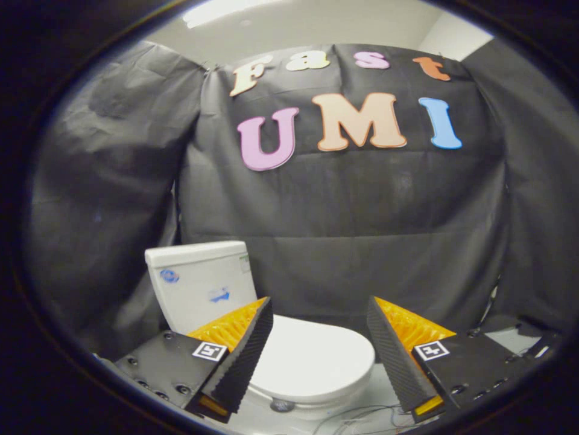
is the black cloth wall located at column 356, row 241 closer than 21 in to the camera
No
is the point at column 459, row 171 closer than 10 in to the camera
No
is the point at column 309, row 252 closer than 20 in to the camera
No
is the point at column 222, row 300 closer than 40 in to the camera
Yes
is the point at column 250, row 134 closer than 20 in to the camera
No
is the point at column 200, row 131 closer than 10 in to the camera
No
